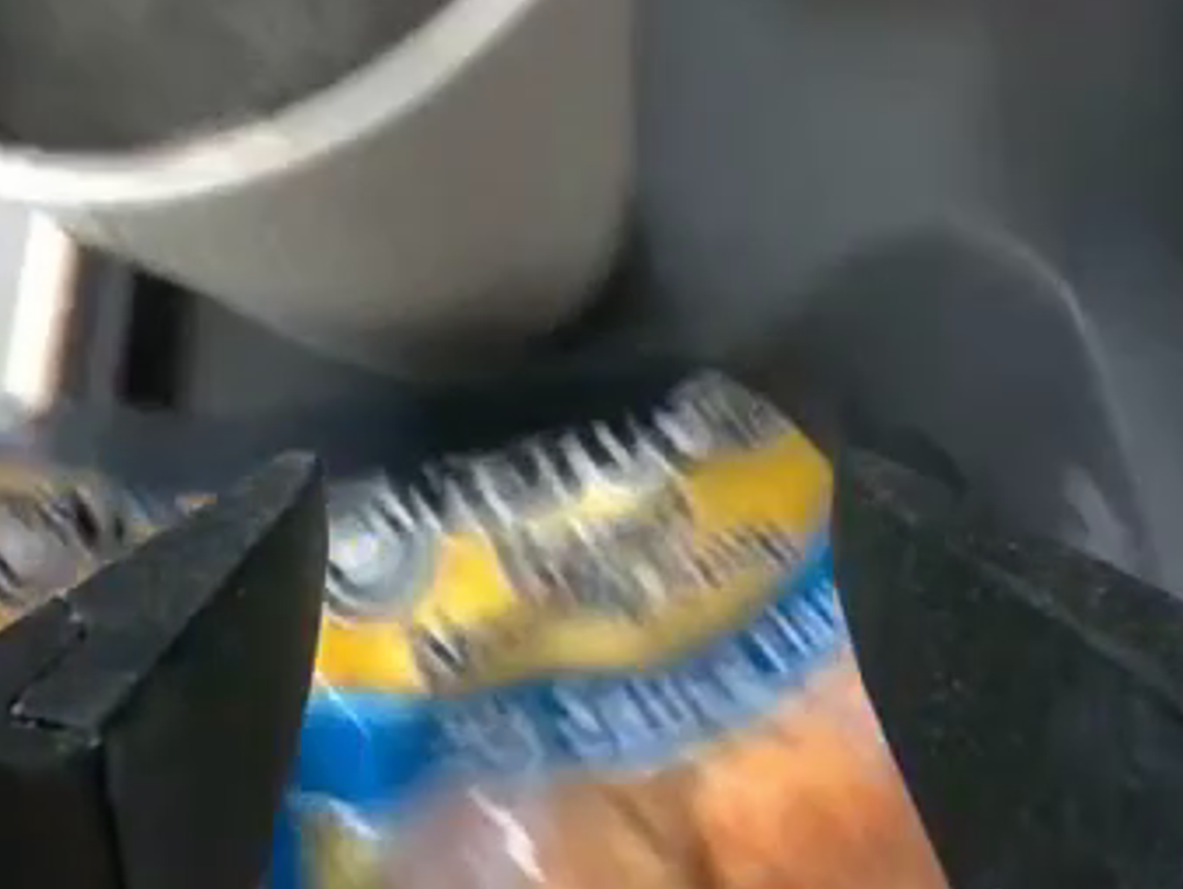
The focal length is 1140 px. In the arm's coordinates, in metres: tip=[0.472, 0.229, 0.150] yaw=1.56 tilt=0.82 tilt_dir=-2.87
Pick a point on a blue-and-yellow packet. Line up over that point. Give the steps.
Blue-and-yellow packet: pixel (540, 593)
Where the gripper would land: (680, 616)
Offset right in the image ≈ -0.019 m
Offset up in the image ≈ 0.003 m
Image right, in the arm's axes = (cos(yaw), sin(yaw)) = (cos(1.56), sin(1.56)) = (0.011, 1.000)
Image up, in the arm's axes = (-sin(yaw), cos(yaw)) = (-1.000, 0.011)
Move = offset right * image right + offset up * image up = -0.019 * (0.011, 1.000) + 0.003 * (-1.000, 0.011) = (-0.003, -0.019) m
New position = tip + move = (0.472, 0.229) + (-0.003, -0.019) = (0.469, 0.210) m
Length of the move = sqrt((-0.003)^2 + (-0.019)^2) = 0.019 m
Lined up before the move (within 0.02 m)? 0.019 < 0.02, so yes
